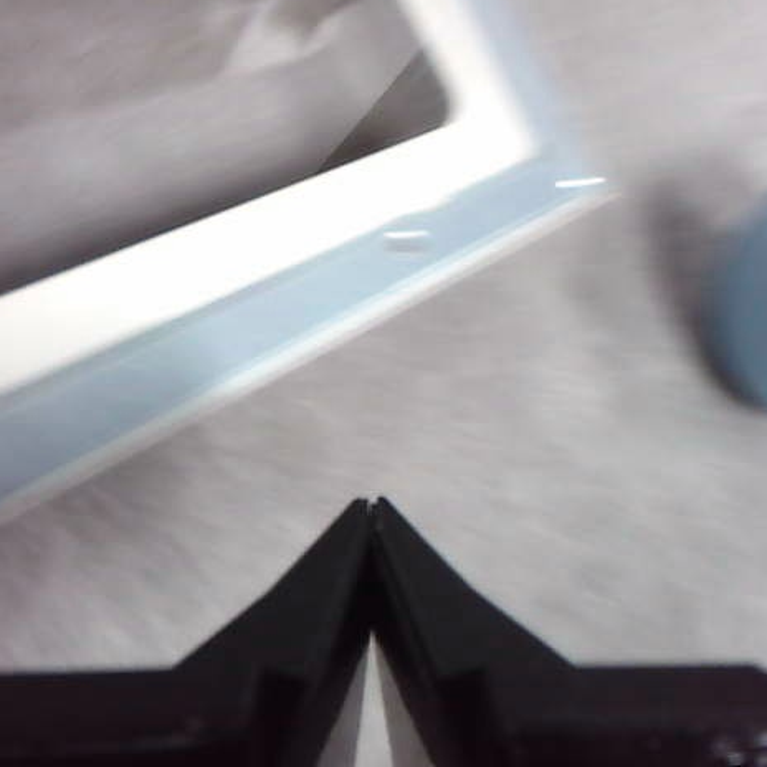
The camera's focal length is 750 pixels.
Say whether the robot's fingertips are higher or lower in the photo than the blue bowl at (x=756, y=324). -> lower
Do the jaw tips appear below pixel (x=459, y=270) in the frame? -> yes
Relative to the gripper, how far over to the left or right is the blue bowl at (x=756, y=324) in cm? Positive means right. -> 15.8
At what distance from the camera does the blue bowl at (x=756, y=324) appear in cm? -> 31.1
